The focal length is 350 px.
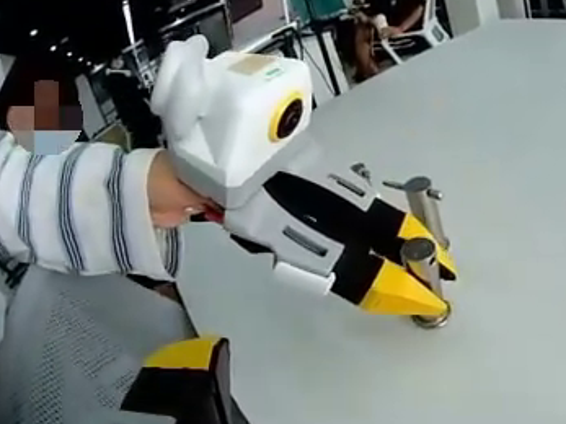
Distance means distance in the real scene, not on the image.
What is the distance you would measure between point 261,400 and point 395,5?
7.687 ft

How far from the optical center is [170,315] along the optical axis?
339 millimetres

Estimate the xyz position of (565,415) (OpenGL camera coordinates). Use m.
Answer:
(0.133, -0.113, -0.111)

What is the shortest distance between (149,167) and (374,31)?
226.6 centimetres

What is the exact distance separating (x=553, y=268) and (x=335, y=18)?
1.927m

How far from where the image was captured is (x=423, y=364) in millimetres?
185

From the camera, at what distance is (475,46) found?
666 millimetres

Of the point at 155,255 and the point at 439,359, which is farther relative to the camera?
the point at 155,255

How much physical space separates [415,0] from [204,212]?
2.271 meters

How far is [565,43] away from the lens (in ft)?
1.637

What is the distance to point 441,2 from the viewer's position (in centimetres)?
287.7

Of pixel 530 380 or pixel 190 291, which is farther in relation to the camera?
pixel 190 291

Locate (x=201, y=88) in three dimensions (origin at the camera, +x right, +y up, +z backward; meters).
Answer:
(-0.041, 0.056, -0.153)

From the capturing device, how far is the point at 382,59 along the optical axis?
2147 mm

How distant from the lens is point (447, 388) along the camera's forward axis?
0.164 metres

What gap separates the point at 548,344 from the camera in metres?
0.146

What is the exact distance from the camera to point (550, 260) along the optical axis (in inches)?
7.37

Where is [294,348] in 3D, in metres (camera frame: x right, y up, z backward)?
(0.004, -0.101, -0.245)

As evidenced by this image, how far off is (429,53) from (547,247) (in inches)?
28.19

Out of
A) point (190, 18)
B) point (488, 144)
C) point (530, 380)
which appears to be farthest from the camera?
point (190, 18)

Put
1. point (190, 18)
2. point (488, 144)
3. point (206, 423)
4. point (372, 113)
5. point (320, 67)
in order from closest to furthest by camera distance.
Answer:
point (206, 423) → point (488, 144) → point (372, 113) → point (320, 67) → point (190, 18)

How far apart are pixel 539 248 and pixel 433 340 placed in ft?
0.350

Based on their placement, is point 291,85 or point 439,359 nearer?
point 291,85
